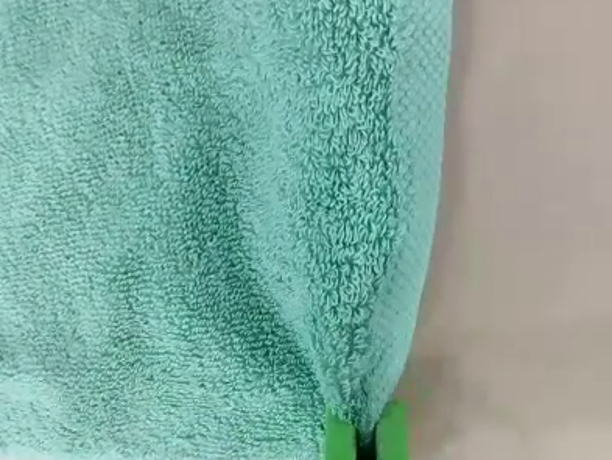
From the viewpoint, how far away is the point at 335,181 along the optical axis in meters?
0.13

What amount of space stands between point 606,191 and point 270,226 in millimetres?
89

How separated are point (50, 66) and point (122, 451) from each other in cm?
12.2

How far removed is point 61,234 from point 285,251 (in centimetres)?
6.8

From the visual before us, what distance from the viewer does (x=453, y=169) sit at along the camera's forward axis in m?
0.14

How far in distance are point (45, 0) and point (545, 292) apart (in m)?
0.16

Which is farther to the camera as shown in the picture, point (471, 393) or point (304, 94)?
point (471, 393)

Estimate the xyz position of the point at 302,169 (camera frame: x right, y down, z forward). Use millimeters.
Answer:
(-1, -14, 134)

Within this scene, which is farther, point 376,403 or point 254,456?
point 254,456

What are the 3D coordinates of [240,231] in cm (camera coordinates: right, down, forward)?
(-1.7, 0.0, 14.7)

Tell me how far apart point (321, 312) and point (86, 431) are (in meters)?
0.10

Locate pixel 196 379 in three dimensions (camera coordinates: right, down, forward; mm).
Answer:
(-33, 44, 162)

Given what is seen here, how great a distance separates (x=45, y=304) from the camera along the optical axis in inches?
6.34

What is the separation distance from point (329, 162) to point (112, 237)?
0.217ft

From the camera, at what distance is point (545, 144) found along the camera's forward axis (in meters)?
0.14

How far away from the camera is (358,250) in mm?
132

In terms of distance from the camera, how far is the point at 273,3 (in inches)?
5.00

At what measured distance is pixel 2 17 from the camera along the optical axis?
0.14 metres

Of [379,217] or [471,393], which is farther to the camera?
[471,393]

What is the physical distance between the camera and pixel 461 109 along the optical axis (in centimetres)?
13.5

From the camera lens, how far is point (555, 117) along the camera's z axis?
5.22 inches
